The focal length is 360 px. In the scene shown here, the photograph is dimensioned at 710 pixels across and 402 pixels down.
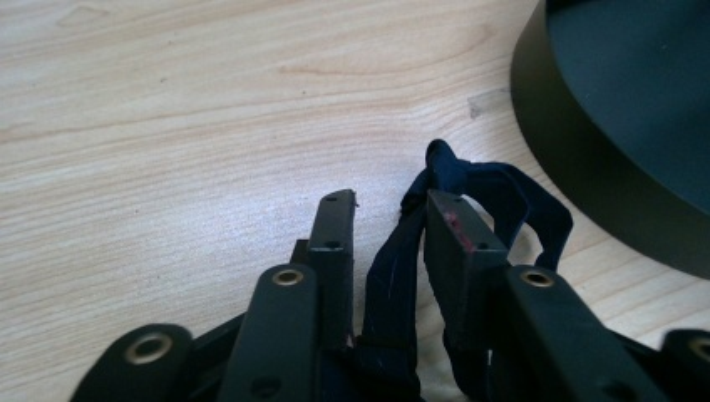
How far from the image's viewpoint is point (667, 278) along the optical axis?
0.122m

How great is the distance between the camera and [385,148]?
139 mm

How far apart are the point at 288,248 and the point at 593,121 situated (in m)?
0.103

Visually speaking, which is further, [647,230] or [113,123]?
[113,123]

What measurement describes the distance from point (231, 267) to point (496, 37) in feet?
0.488

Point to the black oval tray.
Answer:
[605, 126]

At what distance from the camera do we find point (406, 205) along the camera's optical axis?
12.1 cm

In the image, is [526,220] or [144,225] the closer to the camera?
[526,220]

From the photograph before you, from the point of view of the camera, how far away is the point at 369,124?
0.143 meters

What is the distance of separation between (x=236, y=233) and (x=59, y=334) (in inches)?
2.32

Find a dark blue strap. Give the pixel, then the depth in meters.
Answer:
(504, 188), 0.098 meters

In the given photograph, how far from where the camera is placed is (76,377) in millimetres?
105

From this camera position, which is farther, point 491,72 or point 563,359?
point 491,72

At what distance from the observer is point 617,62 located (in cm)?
15.7

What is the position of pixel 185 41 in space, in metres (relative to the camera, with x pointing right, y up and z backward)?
(-0.074, 0.070, -0.157)

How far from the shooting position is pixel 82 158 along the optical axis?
133 mm

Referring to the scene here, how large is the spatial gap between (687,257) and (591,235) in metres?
0.026

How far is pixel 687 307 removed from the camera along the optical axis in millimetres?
118

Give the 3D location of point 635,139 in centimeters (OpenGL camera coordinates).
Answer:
(11.0, 2.4, -14.2)
